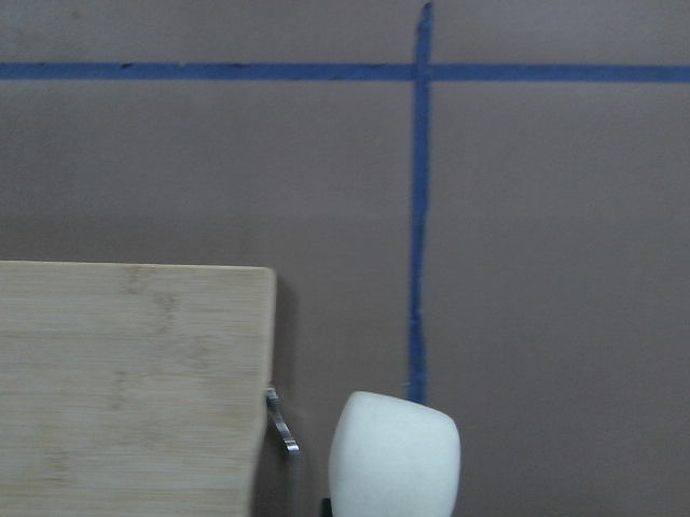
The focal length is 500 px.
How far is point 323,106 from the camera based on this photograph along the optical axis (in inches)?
10.89

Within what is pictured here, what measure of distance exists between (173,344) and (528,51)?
0.809ft

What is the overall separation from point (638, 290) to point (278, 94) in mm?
222

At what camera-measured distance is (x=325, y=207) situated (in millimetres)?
271

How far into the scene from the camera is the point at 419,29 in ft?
0.919

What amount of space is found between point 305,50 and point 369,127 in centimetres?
5.7

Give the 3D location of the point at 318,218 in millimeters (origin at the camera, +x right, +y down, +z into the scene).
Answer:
(-15, -23, 271)

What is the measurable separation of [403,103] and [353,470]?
0.199 m

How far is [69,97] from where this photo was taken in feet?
0.908

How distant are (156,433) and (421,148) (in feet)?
0.655

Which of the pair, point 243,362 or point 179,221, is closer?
point 243,362

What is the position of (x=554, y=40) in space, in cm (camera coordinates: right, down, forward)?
(11.7, -12.3, 27.9)

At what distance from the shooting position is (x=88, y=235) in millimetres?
269

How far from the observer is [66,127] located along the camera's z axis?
0.904 ft

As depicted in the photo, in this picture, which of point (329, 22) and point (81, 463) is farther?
point (329, 22)

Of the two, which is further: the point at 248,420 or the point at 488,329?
the point at 488,329

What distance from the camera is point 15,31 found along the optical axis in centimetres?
28.0

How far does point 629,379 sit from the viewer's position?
0.264 metres

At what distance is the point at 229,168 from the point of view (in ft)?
0.897

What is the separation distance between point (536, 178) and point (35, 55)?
286 millimetres

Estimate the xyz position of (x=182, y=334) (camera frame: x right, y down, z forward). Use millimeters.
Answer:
(-80, 36, 247)
